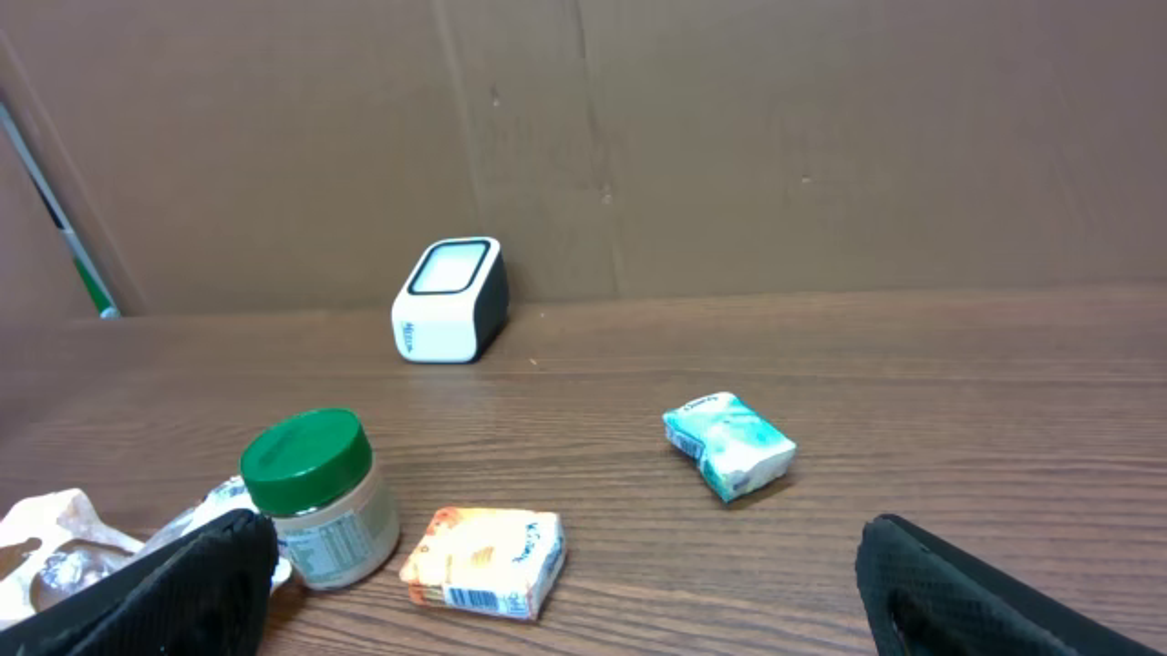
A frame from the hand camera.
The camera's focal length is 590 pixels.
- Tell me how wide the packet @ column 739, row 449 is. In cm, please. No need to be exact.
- Approx. 7 centimeters
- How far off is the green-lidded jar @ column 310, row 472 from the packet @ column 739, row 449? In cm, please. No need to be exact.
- Approx. 24 centimeters
